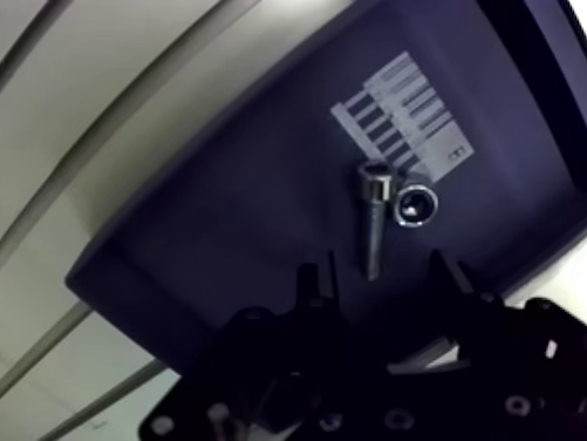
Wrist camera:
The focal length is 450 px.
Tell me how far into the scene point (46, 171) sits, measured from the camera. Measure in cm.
Around 17.0 cm
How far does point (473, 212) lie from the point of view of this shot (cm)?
Around 18.1 cm
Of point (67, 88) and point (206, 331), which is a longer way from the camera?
Point (206, 331)
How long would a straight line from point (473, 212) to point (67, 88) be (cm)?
Around 17.4 cm
